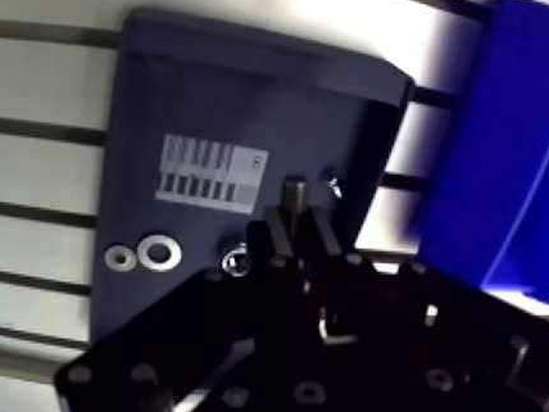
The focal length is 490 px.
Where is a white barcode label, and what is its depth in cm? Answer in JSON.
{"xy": [211, 172], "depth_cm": 24.1}
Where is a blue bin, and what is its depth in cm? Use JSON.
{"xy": [538, 152], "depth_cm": 17.0}
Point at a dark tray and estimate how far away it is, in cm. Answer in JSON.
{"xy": [217, 102], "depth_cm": 22.4}
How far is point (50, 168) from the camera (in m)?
0.245
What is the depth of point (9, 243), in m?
0.266
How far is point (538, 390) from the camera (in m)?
0.089
